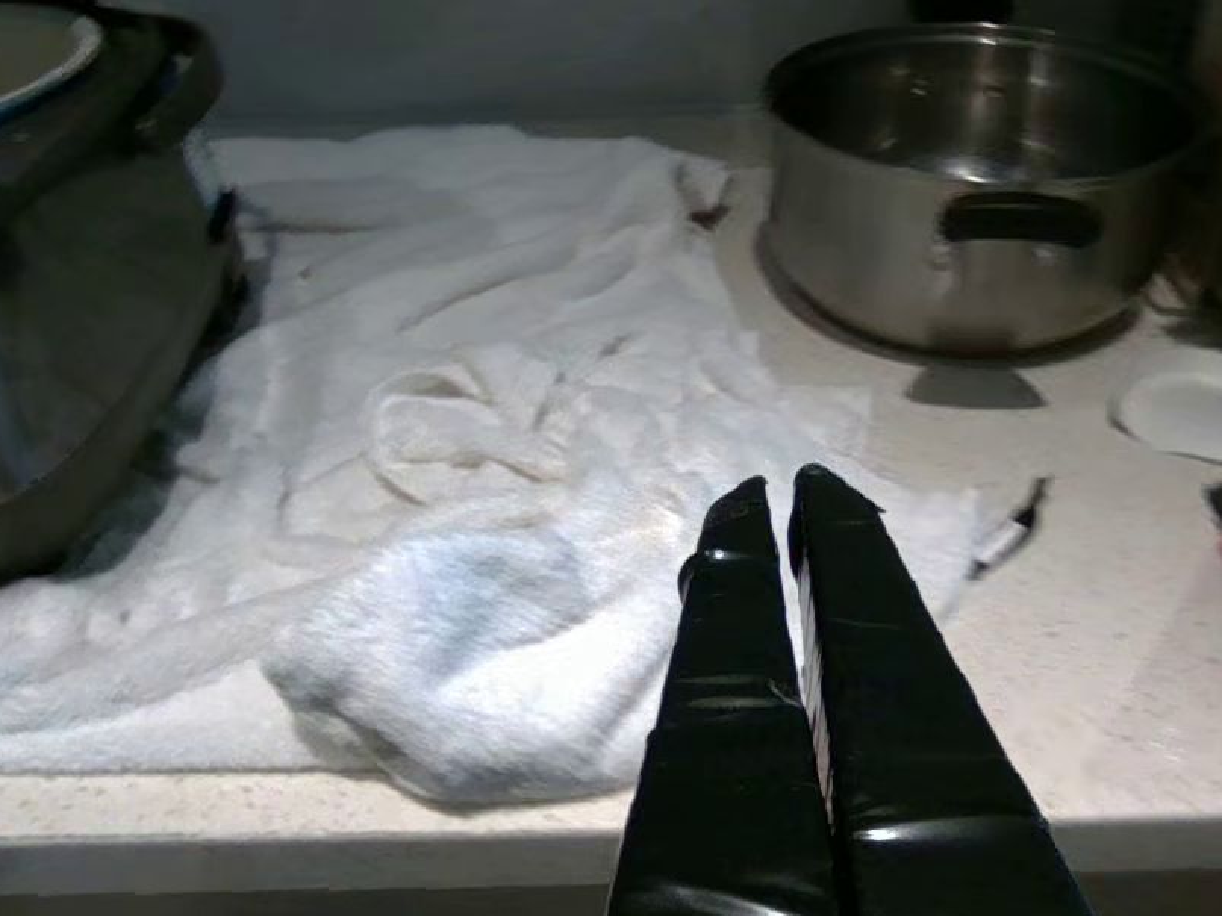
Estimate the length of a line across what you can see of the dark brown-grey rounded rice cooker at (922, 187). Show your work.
True size ≈ 21.4 cm
Edge pixels: (772, 185), (1175, 193)
Size in the image = √((1175 − 772)² + (193 − 185)²) = 403 px
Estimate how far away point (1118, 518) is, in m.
0.47
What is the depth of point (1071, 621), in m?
0.42
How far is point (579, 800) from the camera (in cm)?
36.0
